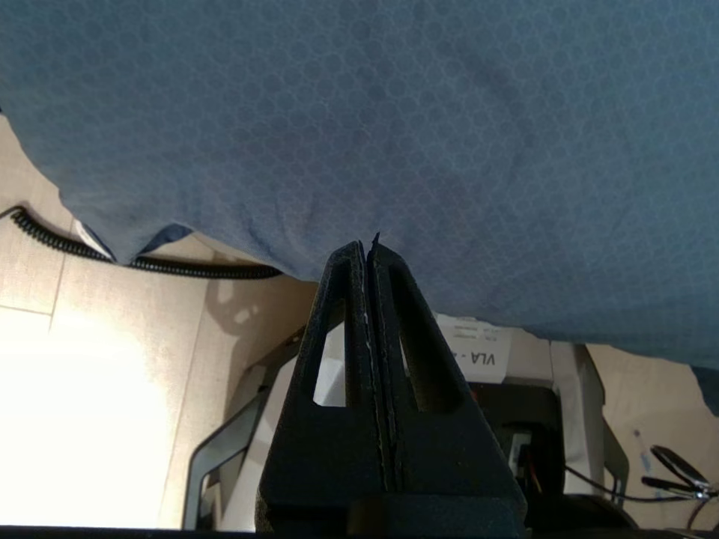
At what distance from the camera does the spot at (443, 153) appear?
19.8 centimetres
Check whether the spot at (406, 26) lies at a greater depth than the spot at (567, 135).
no
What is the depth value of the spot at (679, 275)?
25.8 centimetres
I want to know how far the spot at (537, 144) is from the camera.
20.3 centimetres
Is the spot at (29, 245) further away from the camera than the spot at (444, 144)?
yes
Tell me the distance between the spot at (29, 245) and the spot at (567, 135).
63.7 centimetres
